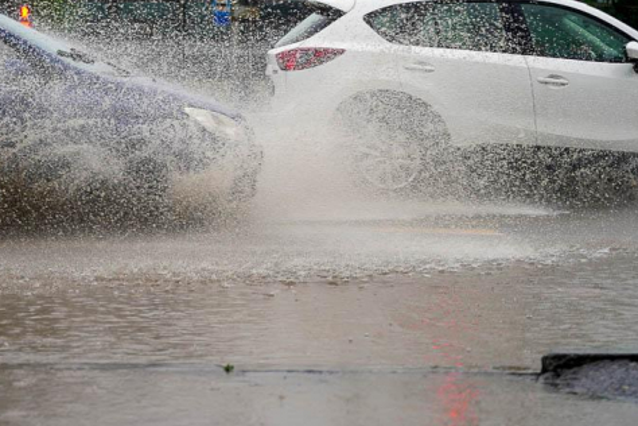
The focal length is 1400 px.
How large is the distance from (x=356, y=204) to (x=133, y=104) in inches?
82.4

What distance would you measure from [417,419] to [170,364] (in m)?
1.03

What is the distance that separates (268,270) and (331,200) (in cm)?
308

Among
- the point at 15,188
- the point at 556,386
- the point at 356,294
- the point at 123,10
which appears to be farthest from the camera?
the point at 123,10

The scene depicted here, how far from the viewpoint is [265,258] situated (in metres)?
7.15

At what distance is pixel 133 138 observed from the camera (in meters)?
8.20

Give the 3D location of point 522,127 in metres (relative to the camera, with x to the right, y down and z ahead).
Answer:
(1.44, -0.61, 10.02)

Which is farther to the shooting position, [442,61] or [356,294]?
[442,61]

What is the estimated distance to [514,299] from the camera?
597 cm

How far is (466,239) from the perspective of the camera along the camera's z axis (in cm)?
806

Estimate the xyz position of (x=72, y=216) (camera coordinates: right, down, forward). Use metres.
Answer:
(-1.51, 0.02, 8.48)

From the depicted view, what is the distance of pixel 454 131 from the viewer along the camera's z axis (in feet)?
32.4

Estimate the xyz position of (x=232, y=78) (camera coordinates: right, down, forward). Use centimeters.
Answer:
(-123, -190, 1982)

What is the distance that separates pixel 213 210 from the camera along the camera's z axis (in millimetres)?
8682

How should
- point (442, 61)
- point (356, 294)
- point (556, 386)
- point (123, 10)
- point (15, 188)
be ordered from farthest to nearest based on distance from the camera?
point (123, 10) → point (442, 61) → point (15, 188) → point (356, 294) → point (556, 386)

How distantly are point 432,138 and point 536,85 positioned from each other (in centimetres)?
86

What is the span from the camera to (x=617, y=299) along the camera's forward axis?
6.01 meters

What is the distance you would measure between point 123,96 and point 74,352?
3.73 meters

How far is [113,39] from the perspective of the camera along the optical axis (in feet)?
43.9

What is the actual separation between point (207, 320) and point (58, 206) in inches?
126

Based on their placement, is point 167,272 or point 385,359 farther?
point 167,272

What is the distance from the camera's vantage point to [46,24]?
34873mm

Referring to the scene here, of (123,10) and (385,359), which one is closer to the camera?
(385,359)
